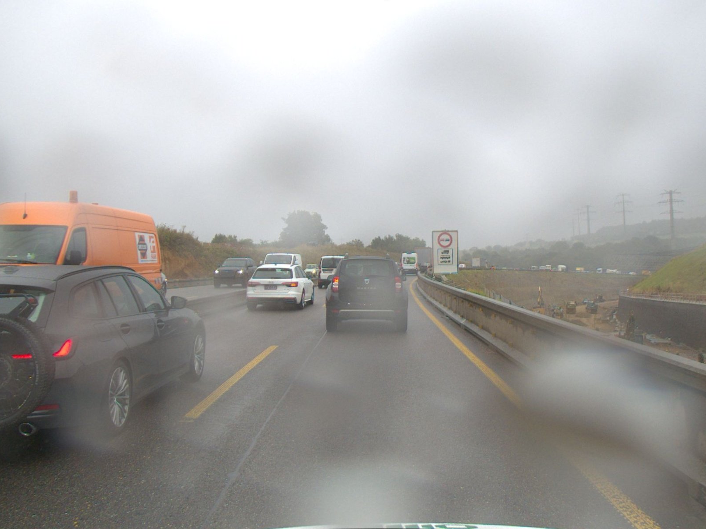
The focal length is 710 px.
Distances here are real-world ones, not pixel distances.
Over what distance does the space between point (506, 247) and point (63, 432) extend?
30.1m

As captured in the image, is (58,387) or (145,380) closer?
(58,387)

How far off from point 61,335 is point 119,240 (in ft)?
34.9

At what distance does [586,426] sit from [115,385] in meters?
4.17

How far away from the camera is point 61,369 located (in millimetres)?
5131

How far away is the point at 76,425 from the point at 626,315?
472cm

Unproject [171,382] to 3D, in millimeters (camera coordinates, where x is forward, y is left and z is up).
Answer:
(7907, 1983, -1231)

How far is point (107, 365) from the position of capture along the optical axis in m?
5.35

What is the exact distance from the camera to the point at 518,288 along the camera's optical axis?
3367 centimetres

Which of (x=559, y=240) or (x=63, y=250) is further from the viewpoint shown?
(x=559, y=240)

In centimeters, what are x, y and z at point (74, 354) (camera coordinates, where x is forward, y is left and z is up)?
(553, 211, -65)

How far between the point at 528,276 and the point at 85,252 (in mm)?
23273

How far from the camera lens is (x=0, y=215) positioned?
4.78m

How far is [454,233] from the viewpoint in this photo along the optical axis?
34.2 m

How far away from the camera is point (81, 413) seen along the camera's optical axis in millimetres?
5290

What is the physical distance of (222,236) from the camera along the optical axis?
21810 mm

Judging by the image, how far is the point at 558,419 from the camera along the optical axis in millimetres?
6946

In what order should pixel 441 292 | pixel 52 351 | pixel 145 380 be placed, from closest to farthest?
pixel 52 351 < pixel 145 380 < pixel 441 292

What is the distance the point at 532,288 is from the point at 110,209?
22811 millimetres

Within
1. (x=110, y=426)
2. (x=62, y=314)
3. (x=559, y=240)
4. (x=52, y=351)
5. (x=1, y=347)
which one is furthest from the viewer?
(x=559, y=240)

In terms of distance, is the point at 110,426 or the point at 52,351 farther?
the point at 110,426

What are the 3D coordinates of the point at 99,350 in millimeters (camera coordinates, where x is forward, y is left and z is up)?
(5802, 2022, -656)

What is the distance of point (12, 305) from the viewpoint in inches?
190
